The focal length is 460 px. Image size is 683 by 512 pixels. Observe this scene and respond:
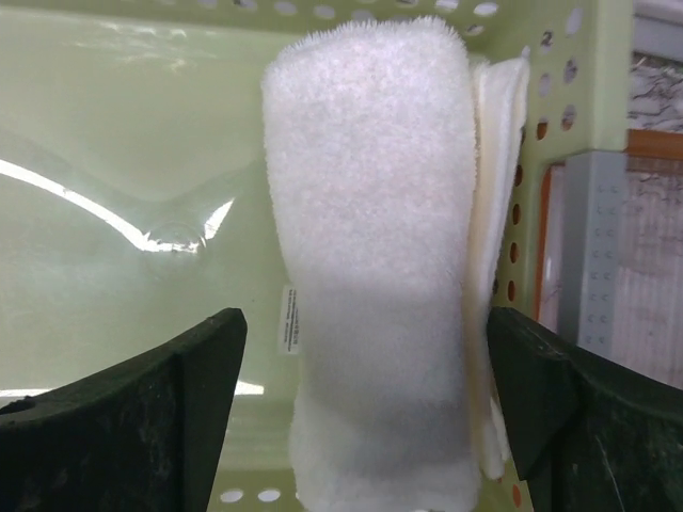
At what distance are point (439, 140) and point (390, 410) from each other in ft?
0.278

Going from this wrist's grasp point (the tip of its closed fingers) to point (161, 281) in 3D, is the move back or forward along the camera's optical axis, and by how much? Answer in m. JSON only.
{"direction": "forward", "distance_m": 0.050}

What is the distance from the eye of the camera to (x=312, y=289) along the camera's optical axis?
5.79 inches

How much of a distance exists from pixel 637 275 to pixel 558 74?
12.0 cm

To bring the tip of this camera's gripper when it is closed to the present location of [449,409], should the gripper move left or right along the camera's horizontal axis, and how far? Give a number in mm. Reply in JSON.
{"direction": "right", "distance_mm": 24}

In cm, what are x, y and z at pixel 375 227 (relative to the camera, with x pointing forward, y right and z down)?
(13.9, 1.0, -0.8)

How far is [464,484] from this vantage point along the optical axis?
0.141 metres

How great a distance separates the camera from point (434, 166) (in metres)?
0.141

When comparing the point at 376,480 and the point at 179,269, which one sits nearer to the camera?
the point at 376,480

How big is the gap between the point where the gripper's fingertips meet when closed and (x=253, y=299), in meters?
0.069

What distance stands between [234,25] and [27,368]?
16.3 cm

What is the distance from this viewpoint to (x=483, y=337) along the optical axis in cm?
14.5

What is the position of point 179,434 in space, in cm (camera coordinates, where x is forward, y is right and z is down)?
(10.4, -3.5, 3.9)

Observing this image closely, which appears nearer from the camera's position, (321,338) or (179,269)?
(321,338)

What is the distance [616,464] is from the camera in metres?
0.065

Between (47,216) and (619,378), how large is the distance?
0.682 feet

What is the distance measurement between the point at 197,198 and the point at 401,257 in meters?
0.101

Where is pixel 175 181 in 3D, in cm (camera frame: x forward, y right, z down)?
(19.6, -6.7, -3.0)

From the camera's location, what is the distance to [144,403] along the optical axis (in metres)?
0.090

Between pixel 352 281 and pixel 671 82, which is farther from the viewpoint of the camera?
pixel 671 82

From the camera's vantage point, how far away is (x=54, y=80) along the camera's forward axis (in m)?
0.192

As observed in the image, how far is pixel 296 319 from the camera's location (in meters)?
0.201

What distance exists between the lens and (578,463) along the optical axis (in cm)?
7.9

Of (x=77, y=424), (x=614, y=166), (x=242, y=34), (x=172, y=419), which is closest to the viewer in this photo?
(x=77, y=424)

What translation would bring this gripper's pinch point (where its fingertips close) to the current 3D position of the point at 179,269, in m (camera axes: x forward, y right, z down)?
(0.050, -0.075, -0.014)

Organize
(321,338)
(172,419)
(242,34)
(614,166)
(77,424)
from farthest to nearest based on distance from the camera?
(242,34), (321,338), (614,166), (172,419), (77,424)

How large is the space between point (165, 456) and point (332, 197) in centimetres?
8.3
